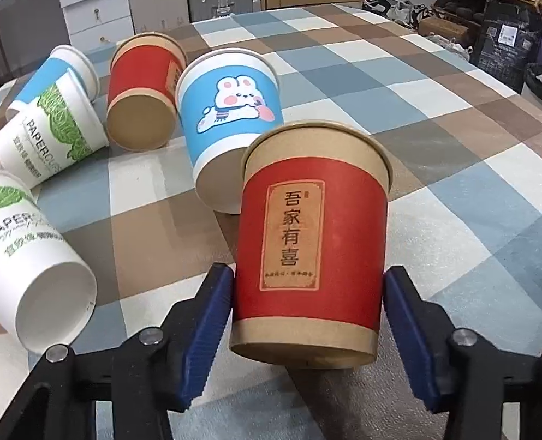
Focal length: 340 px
Q: How much farther into the scene does the blue rabbit cup at x=230, y=126 lie than the surface at x=58, y=277 (mm)?
A: 34 mm
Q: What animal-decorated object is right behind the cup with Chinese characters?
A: Cup
Q: Between the surface at x=58, y=277 and the blue rabbit cup at x=230, y=126, what's the distance (mm)?
A: 120 mm
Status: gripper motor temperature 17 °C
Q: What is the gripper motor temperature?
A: 17 °C
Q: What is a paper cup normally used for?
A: Holding drinks
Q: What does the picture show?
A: A red paper cup with Chinese characters sits upside down between black gripper fingers, with more paper cups on a checkered surface behind it.
Q: Could you figure out which of the surface at x=275, y=287 and the surface at x=96, y=386 is farther away?
A: the surface at x=275, y=287
